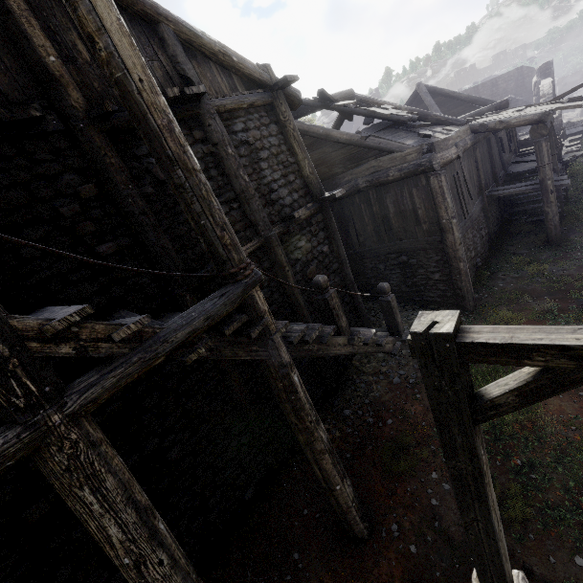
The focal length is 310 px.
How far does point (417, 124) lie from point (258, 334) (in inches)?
417

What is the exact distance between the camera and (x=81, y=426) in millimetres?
2523

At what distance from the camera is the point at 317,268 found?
27.5ft

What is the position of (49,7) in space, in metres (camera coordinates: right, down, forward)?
(-3.52, -4.14, 4.40)

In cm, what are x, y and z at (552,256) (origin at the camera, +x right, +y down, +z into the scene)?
(984, -135, 1165)

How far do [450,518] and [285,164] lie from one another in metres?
8.11

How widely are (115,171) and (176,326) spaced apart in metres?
3.21

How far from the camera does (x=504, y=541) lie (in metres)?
3.16

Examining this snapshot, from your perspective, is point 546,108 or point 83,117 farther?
point 546,108

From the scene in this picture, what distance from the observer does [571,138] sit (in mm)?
19038

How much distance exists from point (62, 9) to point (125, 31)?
289 cm

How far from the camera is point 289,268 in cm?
738

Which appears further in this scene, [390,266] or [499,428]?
[390,266]

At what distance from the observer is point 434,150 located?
9.58 metres

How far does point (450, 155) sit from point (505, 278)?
4.93 metres

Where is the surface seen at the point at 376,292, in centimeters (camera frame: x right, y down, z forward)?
(342, 2, 1235)

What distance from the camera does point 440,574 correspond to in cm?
471

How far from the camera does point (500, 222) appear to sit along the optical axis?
14876mm

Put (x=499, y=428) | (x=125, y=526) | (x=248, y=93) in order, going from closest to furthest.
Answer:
(x=125, y=526) → (x=499, y=428) → (x=248, y=93)

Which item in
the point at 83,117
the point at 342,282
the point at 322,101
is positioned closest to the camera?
the point at 83,117

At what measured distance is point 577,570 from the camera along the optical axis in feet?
14.1

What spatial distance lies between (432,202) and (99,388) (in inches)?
393

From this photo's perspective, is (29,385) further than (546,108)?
No
